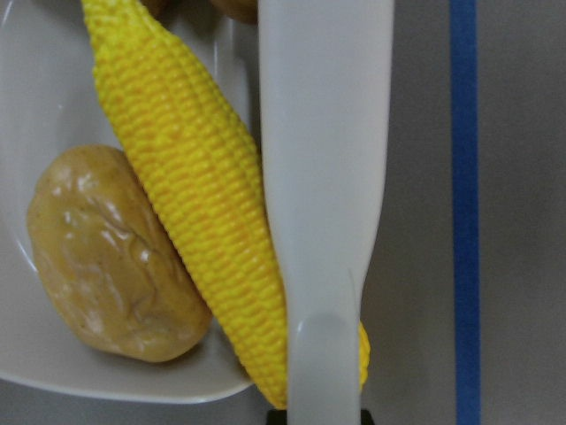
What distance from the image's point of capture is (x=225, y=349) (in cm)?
18.7

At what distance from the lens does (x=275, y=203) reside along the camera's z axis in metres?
0.126

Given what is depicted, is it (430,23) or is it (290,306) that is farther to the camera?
(430,23)

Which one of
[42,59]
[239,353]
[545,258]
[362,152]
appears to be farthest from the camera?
[42,59]

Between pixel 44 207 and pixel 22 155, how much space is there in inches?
3.16

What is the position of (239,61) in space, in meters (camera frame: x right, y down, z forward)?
(-0.020, -0.067, 0.182)

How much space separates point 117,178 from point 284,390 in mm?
95

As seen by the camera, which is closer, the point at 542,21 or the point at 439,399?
the point at 542,21

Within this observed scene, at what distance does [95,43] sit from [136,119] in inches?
1.14

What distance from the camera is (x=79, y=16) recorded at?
0.198 meters

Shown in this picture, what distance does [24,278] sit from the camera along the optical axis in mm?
209

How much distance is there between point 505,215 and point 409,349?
70 mm

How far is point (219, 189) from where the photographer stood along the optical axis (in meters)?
0.134

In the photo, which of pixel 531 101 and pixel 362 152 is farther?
pixel 531 101

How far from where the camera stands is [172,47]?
0.136 meters

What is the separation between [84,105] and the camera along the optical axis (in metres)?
0.201

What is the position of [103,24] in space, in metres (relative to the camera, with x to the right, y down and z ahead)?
(-0.059, -0.061, 0.134)

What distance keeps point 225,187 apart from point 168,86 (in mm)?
38

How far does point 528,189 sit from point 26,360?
0.219m

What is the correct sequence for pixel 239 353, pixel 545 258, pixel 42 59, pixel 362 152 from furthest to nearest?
pixel 42 59 → pixel 545 258 → pixel 239 353 → pixel 362 152

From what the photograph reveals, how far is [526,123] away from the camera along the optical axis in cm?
16.2

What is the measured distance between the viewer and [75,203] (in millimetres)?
148

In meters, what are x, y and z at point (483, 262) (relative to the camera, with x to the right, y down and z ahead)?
(0.083, 0.021, 0.171)
